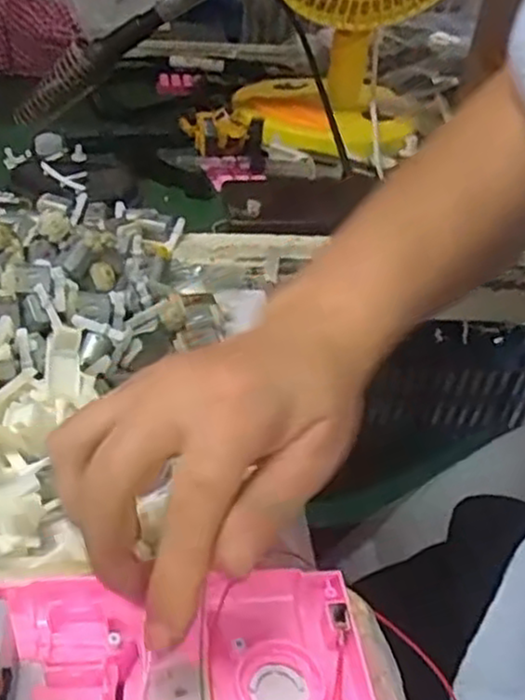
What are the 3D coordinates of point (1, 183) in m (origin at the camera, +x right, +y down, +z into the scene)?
(-0.232, -0.148, 0.625)

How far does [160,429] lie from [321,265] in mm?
129

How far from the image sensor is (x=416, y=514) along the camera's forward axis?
763 mm

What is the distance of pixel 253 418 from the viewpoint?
0.236 metres

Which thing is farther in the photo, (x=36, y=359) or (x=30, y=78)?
(x=30, y=78)

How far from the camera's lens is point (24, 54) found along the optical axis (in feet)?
2.845

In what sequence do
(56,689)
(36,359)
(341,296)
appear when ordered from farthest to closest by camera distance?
(36,359) > (341,296) > (56,689)

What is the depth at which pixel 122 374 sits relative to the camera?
15.83 inches

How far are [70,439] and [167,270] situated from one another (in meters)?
0.275

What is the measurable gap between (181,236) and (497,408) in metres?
0.706

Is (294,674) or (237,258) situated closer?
(294,674)

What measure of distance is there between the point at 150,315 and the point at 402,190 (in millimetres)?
156

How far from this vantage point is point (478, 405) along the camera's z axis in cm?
109.2

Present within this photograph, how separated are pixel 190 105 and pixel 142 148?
10.8cm

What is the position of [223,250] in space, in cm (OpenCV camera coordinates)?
(-3.0, -7.3, 53.7)

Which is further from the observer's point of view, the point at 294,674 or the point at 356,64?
the point at 356,64

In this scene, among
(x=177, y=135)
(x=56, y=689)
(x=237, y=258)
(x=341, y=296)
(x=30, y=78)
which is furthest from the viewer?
(x=30, y=78)

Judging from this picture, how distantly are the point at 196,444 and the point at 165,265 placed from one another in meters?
0.282

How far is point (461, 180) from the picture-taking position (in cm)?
36.6

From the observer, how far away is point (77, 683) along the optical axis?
24.1cm

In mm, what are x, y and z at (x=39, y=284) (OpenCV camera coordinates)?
(-124, -36, 389)

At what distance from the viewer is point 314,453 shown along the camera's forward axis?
0.250m

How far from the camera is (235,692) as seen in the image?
249mm
